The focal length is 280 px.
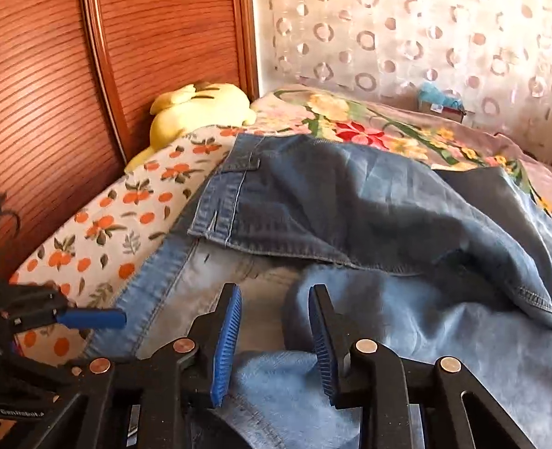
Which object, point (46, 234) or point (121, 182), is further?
point (46, 234)

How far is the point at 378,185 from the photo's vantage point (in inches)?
9.89

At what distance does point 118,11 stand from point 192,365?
0.947m

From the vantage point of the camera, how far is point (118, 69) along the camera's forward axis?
0.687 m

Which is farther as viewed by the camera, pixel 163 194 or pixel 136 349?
pixel 163 194

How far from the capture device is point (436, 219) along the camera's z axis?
20.7cm

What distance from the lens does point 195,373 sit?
0.230 feet

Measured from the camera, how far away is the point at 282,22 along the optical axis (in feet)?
5.988

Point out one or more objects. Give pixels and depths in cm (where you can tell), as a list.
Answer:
- jeans (414, 220): 21.7 cm
- floral bedspread (368, 128): 106.1 cm
- yellow plush toy (193, 106): 78.6 cm
- wooden wardrobe (24, 69)

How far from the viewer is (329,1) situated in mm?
1548

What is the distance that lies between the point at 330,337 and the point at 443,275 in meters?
0.173

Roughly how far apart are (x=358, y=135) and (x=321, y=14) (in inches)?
52.11

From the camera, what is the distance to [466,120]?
1.561 metres

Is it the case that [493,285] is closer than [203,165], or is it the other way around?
[493,285]

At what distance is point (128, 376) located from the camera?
0.064 m

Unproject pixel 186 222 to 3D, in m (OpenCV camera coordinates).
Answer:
(-0.096, -0.002, 0.301)

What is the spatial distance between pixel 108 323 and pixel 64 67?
75.5 cm

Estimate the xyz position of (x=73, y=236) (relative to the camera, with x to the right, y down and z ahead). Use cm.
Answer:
(-25.3, 1.5, 29.8)
